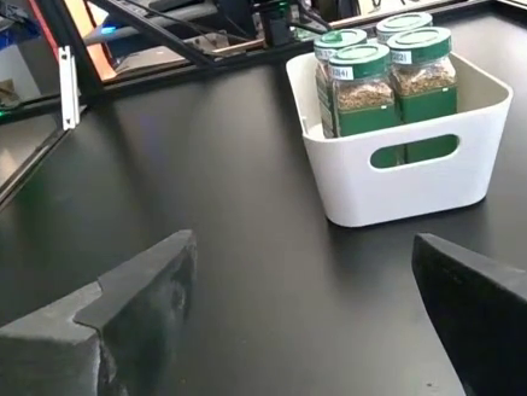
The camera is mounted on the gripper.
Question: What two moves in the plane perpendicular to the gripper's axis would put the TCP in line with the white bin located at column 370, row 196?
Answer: Move the gripper 2.5 inches to the right and 2.1 inches down.

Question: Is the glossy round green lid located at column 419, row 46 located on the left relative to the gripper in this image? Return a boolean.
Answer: False

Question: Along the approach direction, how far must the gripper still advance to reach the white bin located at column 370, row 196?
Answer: Around 6.4 inches forward.

